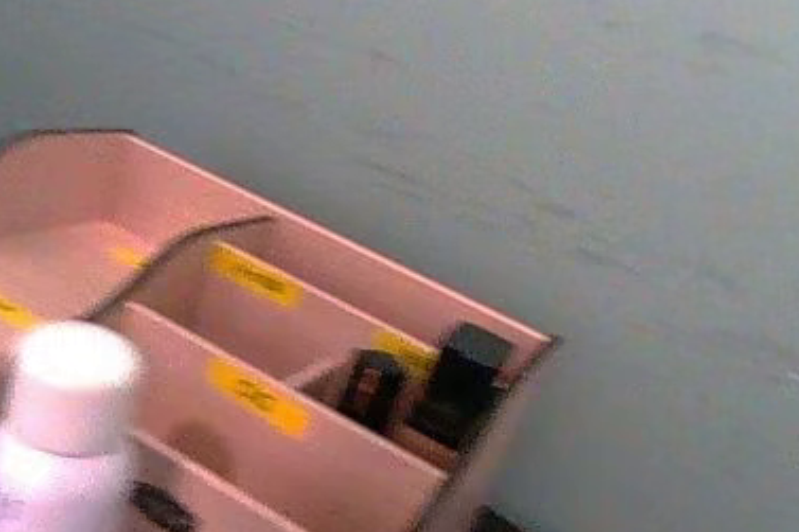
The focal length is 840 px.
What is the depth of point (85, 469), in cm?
23.8
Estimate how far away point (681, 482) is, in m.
0.469
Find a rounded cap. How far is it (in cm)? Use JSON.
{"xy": [77, 371], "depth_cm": 22.8}
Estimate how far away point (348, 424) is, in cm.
33.2
